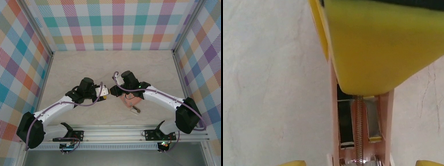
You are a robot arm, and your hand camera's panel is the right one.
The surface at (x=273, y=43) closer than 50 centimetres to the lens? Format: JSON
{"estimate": true}
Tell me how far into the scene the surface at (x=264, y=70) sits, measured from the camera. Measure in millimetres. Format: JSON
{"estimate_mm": 335}
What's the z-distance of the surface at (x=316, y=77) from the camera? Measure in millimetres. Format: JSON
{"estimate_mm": 290}
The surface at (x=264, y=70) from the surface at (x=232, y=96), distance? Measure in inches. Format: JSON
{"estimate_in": 2.5}
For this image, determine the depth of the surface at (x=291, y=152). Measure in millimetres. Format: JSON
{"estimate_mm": 267}
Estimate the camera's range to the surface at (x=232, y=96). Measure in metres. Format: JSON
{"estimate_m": 0.345}
